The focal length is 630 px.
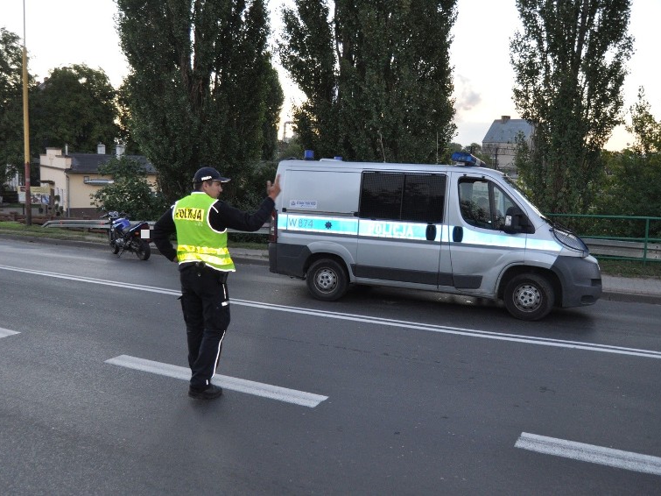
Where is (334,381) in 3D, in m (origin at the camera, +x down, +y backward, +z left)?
(1.25, -5.86, -0.04)

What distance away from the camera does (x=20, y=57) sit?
57197 millimetres

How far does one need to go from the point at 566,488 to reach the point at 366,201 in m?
6.35

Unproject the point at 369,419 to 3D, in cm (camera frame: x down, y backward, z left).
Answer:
(134, -493, -30)

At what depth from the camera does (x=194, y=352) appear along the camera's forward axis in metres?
5.38

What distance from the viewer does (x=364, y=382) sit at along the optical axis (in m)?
5.86

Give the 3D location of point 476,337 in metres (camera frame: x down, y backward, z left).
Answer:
(1.11, -7.80, -1.81)

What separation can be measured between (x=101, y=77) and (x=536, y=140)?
174ft

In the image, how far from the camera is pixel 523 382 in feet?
19.7

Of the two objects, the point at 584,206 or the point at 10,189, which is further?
the point at 10,189

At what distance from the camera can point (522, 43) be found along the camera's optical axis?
17.0m

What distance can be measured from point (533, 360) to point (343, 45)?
15.1 m

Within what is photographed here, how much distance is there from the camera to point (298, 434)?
459 centimetres

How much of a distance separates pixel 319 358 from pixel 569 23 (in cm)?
1339

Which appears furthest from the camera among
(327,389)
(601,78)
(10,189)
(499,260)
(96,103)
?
(10,189)

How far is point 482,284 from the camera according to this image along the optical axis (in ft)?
29.9

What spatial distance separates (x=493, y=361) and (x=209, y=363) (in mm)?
3144

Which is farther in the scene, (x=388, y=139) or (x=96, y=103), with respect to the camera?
(x=96, y=103)

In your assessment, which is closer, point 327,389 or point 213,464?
point 213,464

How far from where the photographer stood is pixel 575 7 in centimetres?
1615

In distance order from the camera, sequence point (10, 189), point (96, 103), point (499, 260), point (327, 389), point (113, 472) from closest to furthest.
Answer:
point (113, 472) < point (327, 389) < point (499, 260) < point (96, 103) < point (10, 189)

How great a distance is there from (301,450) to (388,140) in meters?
14.9

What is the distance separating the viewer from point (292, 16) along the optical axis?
65.7 ft
